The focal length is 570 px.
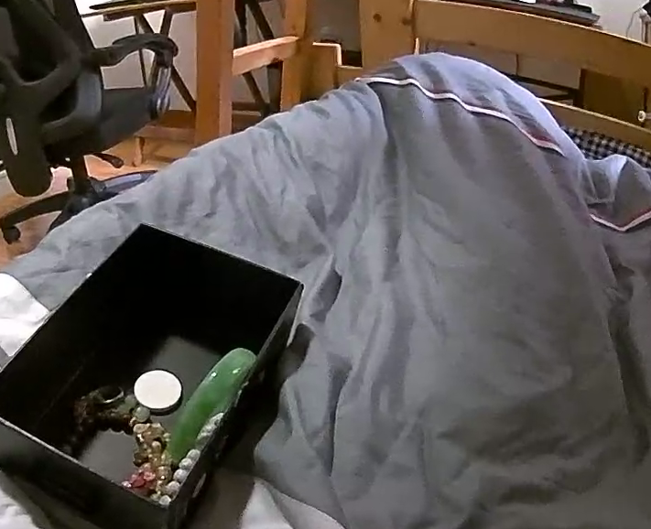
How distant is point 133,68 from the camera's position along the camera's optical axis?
2.664 metres

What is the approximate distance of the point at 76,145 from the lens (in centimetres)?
142.8

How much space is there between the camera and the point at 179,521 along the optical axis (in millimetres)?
253

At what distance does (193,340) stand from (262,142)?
0.241 meters

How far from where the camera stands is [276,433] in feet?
0.948

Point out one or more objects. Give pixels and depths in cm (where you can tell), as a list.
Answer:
- black office chair [38,83]: 128.2 cm
- black open box [84,477]: 22.9 cm
- rumpled grey duvet [551,312]: 38.2 cm
- green bangle [217,404]
- white round disc [159,390]: 33.8 cm

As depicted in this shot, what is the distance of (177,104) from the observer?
8.431 ft

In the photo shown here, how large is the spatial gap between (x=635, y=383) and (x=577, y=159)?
1.174ft

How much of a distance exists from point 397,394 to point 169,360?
0.150 meters

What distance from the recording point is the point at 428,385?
0.349m

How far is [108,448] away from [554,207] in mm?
404

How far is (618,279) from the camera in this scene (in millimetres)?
453

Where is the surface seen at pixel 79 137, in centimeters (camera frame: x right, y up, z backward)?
(-63.9, 36.9, -141.2)

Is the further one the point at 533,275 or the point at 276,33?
the point at 276,33

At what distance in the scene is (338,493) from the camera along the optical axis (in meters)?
0.277

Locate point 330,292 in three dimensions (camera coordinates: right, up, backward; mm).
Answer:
(4, -20, -420)

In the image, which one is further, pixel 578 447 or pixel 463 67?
pixel 463 67

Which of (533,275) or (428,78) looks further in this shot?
(428,78)
